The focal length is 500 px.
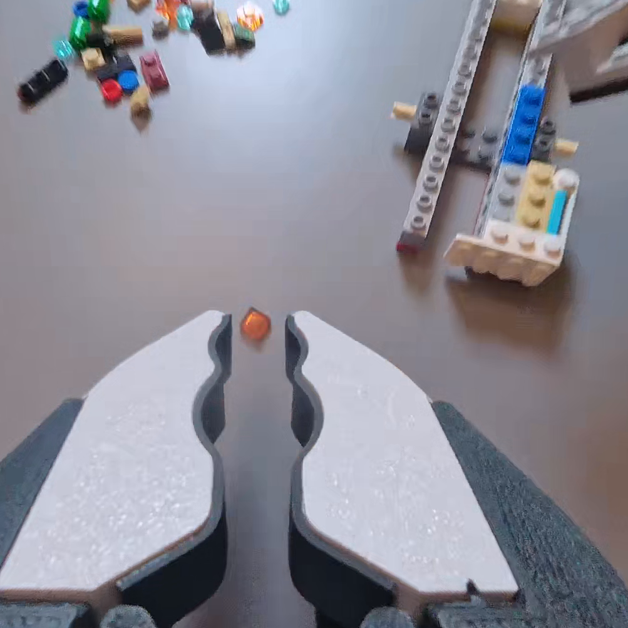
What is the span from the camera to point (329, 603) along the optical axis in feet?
0.23

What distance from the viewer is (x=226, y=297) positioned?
179 millimetres

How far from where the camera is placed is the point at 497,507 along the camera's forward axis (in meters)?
0.08

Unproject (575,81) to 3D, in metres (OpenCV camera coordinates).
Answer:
(0.059, -0.053, 0.129)

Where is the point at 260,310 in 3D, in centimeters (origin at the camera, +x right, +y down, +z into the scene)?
(-2.0, 0.0, 17.8)

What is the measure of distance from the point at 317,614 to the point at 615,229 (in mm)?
164

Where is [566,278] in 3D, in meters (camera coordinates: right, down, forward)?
(0.085, -0.011, 0.186)

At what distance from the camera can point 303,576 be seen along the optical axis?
0.07 meters

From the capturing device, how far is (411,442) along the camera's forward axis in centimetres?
8.7

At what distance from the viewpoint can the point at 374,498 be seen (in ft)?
0.25

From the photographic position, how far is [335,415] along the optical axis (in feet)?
0.30

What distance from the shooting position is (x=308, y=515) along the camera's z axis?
7.1cm

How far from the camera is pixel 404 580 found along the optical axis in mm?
64
